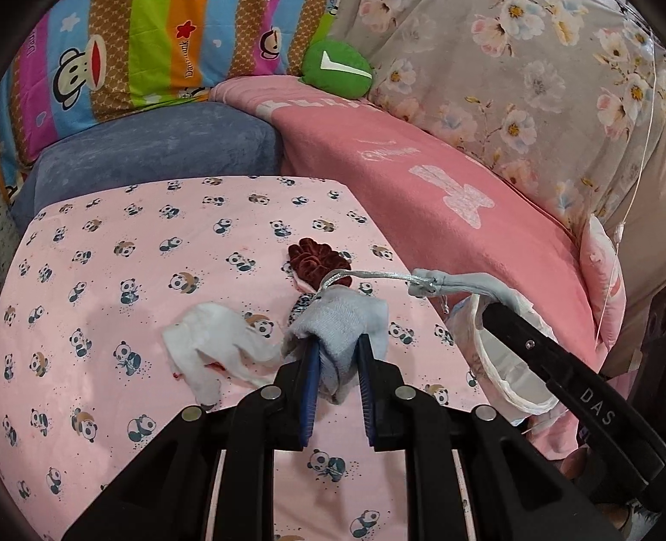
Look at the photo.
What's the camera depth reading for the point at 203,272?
Approximately 11.1 inches
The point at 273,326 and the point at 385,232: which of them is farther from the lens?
The point at 385,232
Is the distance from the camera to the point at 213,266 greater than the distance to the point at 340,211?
No
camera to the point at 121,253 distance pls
Approximately 10.2 inches
